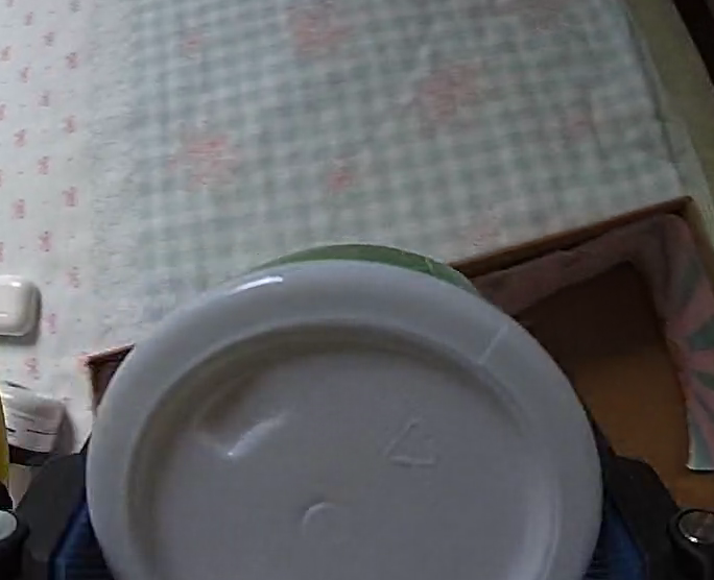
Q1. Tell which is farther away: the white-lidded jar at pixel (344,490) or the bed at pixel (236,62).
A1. the bed

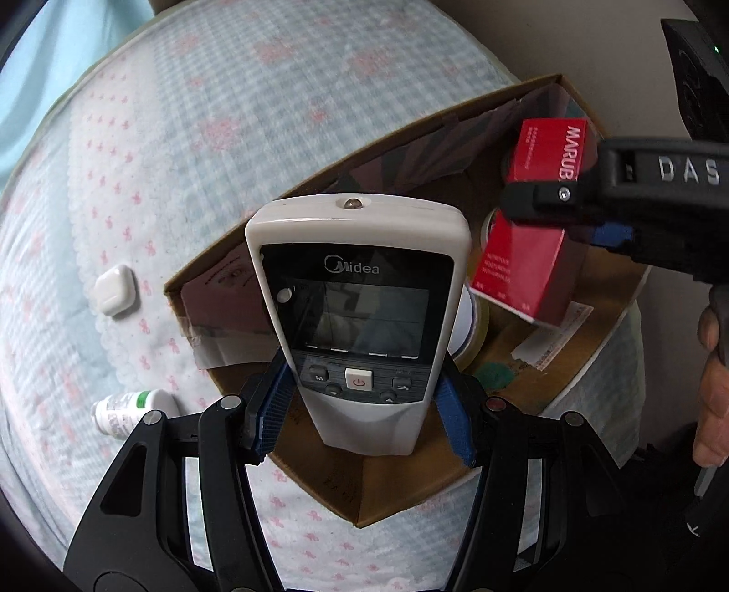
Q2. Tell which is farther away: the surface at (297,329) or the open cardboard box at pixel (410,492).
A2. the open cardboard box at pixel (410,492)

